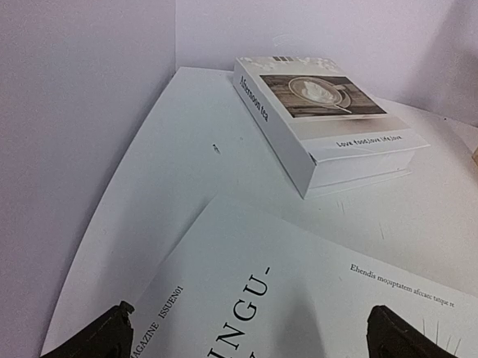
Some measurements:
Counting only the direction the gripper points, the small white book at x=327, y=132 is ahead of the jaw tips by 19 centimetres.
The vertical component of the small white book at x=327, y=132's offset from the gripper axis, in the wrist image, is 2 centimetres up.
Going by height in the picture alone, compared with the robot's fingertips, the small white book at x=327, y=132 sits higher.
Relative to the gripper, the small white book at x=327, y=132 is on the right.
